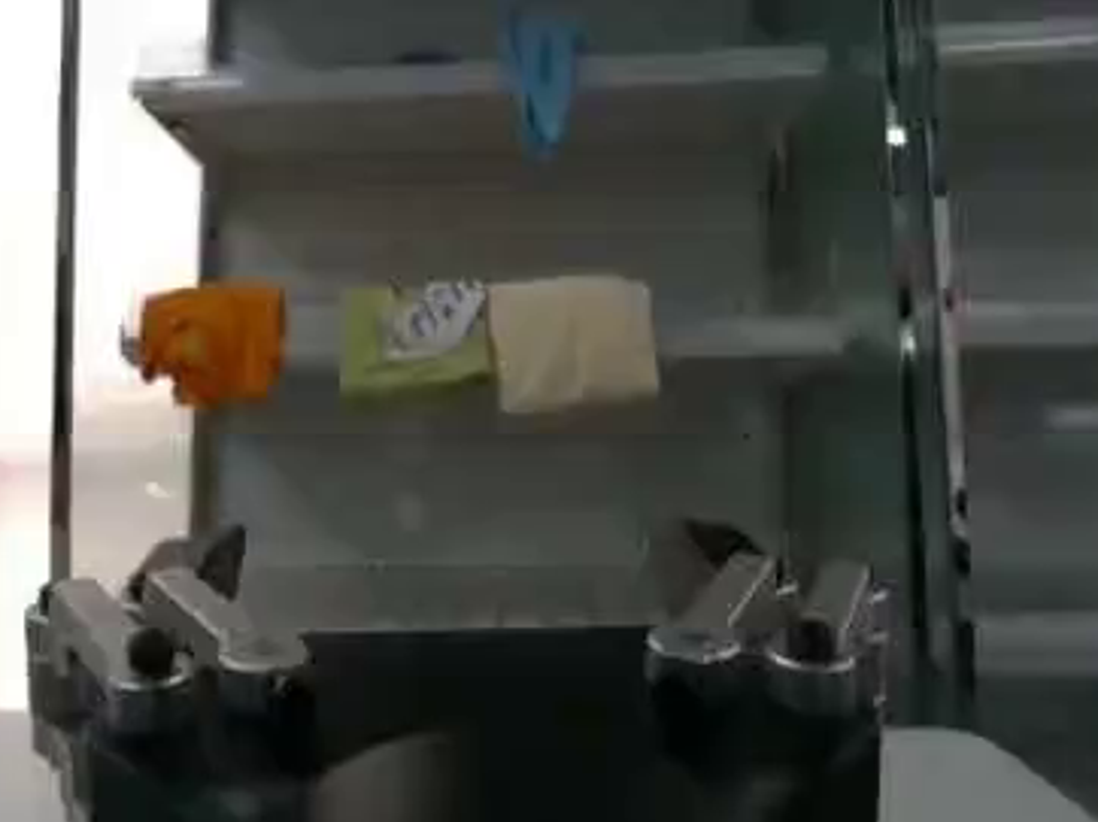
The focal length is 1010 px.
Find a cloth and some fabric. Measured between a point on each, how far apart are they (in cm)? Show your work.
Cloth: pixel (571, 323), depth ≈ 120.1 cm
Fabric: pixel (417, 329), depth ≈ 122.0 cm
Gap in the image plane ≈ 18.5 cm
Depth gap = 122.0 − 120.1 = 1.9 cm
Total distance = √(gap in the image plane² + depth gap²) = √(18.5² + 1.9²) = 18.6 cm
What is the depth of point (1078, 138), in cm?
144.6
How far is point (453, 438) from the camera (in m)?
1.58
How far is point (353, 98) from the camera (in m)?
1.28
